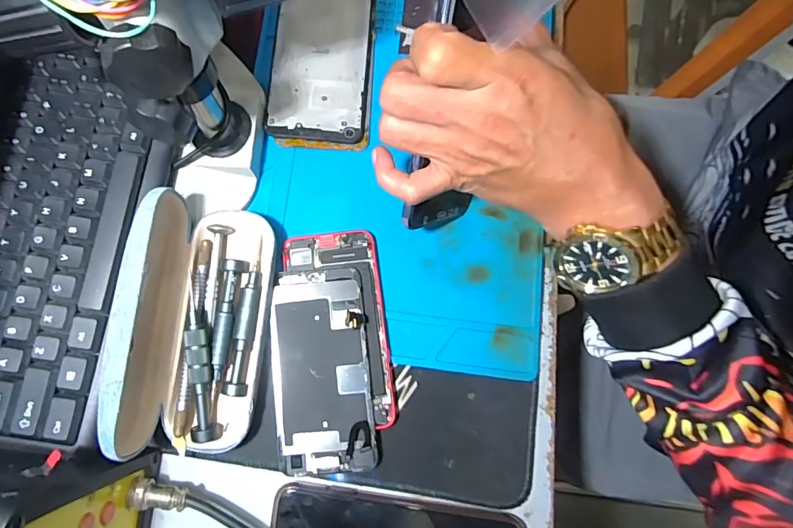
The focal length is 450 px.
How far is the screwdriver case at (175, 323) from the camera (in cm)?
27.4
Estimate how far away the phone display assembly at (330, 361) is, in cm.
30.1
